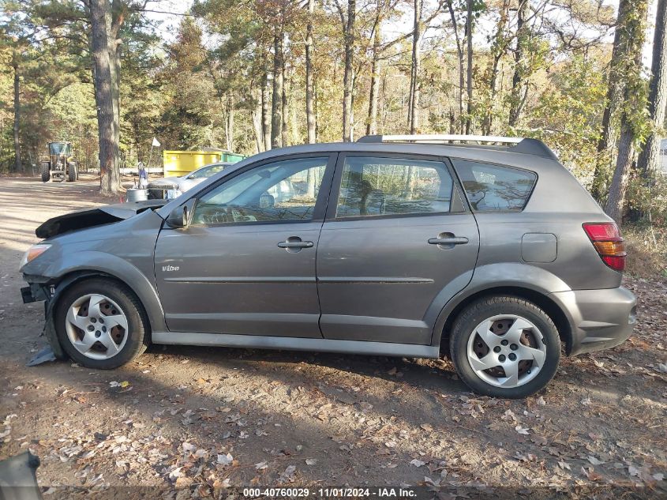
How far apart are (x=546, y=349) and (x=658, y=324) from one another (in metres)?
2.76

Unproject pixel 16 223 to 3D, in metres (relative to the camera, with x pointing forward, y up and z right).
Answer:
(12.45, 0.67, -7.96)

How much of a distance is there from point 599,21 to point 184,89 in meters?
34.6

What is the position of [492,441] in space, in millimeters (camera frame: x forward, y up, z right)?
(3150, -1215, 1009)

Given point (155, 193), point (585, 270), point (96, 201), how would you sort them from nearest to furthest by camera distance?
point (585, 270)
point (155, 193)
point (96, 201)

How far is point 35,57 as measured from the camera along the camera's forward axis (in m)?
34.3

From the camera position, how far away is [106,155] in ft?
65.2

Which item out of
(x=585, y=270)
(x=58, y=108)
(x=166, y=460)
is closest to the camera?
(x=166, y=460)

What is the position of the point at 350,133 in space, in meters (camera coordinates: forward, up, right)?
(22.52, 5.31, 0.79)

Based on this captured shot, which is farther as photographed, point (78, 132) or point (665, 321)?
point (78, 132)

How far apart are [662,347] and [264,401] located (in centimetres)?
383

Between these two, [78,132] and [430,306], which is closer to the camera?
[430,306]

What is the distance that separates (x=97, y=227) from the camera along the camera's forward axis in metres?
4.21

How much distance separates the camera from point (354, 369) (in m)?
4.20

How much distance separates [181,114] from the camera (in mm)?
48375

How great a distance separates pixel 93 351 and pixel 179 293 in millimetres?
933

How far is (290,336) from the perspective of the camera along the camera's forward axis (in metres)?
3.84

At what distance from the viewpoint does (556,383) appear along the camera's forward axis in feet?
13.0

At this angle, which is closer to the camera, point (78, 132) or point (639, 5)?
point (639, 5)

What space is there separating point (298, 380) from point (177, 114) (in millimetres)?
48836

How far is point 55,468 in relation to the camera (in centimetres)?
285

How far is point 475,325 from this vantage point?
3.57m

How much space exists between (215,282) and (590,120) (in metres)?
10.3
